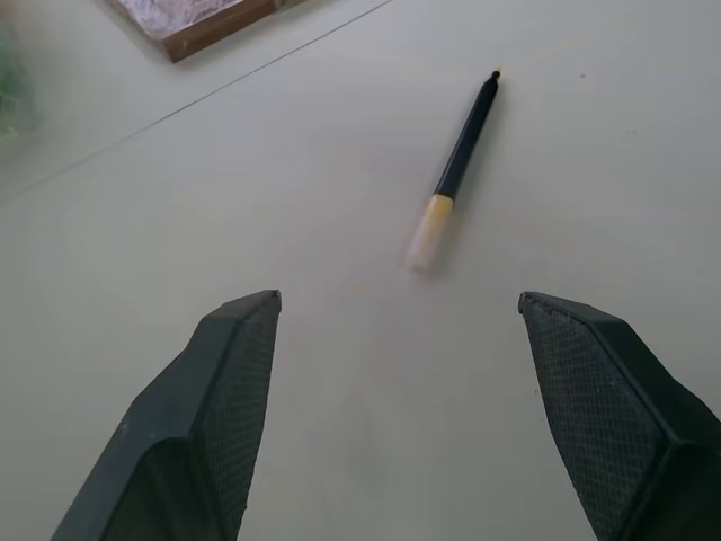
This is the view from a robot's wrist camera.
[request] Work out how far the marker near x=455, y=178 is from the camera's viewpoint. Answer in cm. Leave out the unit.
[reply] 21.4
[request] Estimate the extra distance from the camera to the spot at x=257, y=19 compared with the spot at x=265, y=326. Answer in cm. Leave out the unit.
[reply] 22.8
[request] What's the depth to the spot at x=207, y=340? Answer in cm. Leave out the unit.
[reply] 7.1
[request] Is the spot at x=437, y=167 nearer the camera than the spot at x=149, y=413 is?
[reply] Nope
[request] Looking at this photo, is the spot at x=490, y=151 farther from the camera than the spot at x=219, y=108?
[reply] Nope
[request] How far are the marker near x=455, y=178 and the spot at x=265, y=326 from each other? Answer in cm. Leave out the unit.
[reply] 15.0
